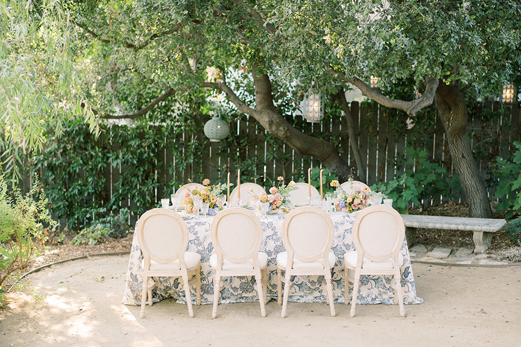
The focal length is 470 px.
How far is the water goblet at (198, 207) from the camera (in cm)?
429.3
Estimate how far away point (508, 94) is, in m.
6.207
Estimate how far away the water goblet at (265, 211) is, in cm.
429.3
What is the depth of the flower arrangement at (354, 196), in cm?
440.6
